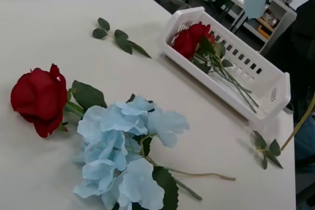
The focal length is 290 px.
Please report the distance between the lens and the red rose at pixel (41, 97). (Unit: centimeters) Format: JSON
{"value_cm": 35.5}
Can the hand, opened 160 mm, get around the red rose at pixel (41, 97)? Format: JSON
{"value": true}
